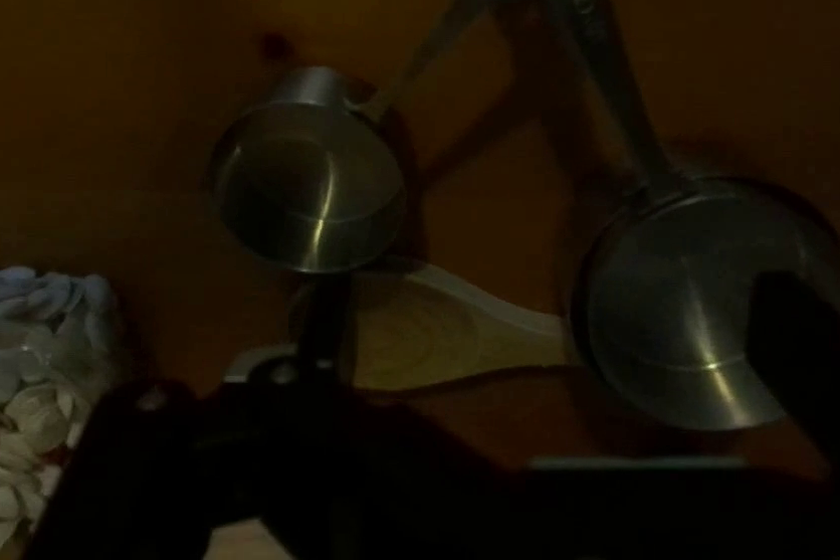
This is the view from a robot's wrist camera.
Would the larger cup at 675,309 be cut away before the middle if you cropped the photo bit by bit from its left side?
no
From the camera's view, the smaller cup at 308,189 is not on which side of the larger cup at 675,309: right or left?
right
